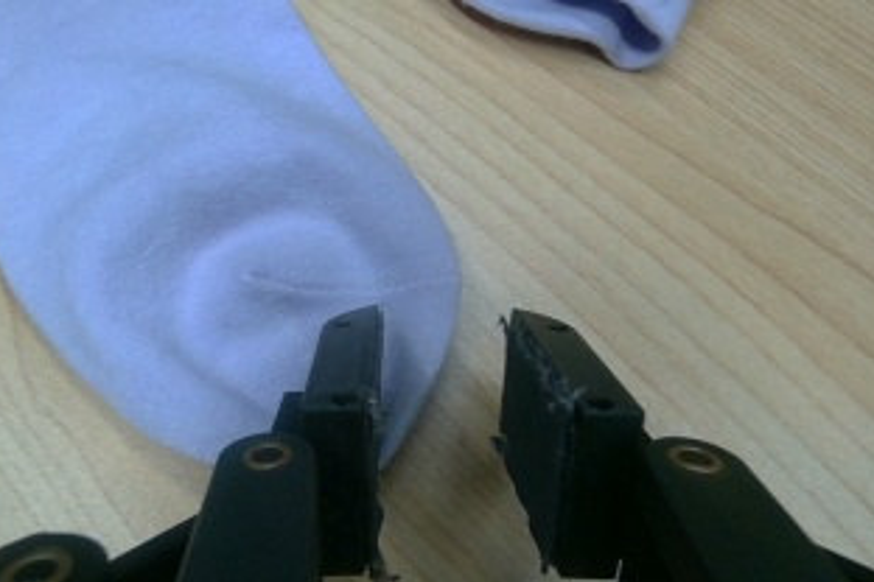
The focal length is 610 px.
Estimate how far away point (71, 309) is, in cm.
9.9
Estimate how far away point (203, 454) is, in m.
0.094
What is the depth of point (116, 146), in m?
0.109
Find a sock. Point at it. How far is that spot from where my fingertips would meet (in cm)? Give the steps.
Where the fingertips would meet: pixel (431, 370), depth ≈ 11.2 cm
Sock: pixel (203, 211), depth ≈ 10.3 cm
Ahead = object depth - fingertip depth = 10.3 - 11.2 = -0.9 cm
Right of the fingertips ≈ -3.9 cm
Down from the fingertips ≈ -2.8 cm
Total distance = √(ahead² + right² + down²) = √((-0.9)² + (-3.9)² + (-2.8)²) = 4.9 cm
